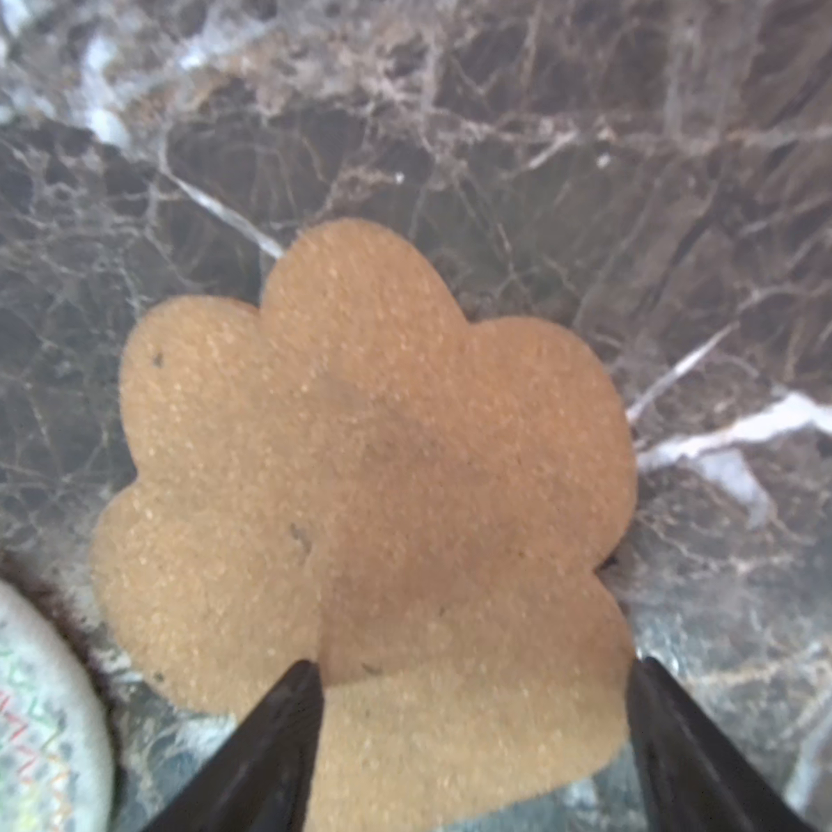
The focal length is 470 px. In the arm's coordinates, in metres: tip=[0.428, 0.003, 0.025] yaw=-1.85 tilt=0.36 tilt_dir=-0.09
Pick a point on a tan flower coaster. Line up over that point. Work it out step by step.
Tan flower coaster: at (365, 464)
Spot straight below the gripper: (468, 664)
Error right in the image: about -0.020 m
Error up in the image: about 0.042 m
Image right, in the arm's axes = (cos(yaw), sin(yaw)) = (cos(-1.85), sin(-1.85)) = (-0.276, -0.961)
Image up, in the arm's axes = (-sin(yaw), cos(yaw)) = (0.961, -0.276)
Move = error right * image right + error up * image up = -0.020 * (-0.276, -0.961) + 0.042 * (0.961, -0.276) = (0.046, 0.008) m
New position = tip + move = (0.428, 0.003) + (0.046, 0.008) = (0.474, 0.011) m
Distance to move = sqrt(0.046^2 + 0.008^2) = 0.047 m
Lined up already (within 0.02 m)? 0.047 >= 0.02, so no
